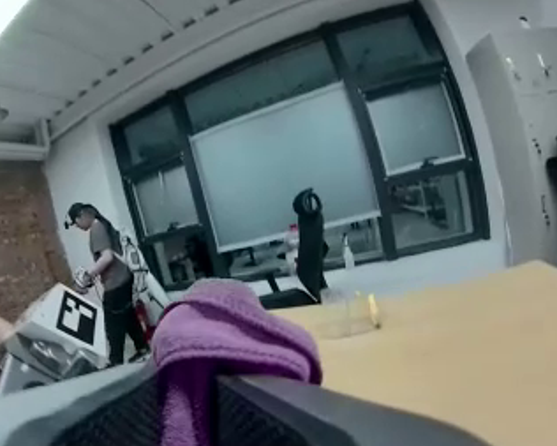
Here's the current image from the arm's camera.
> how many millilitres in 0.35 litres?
0.35 litres is 350 millilitres.
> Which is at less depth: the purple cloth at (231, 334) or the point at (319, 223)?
The purple cloth at (231, 334).
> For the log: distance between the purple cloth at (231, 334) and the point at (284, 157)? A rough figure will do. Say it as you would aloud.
Two hundred fifty centimetres.
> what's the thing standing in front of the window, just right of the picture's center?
It's a black office chair.
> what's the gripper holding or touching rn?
a purple cloth
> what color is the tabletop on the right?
The tabletop is a light tan, wood-like color.
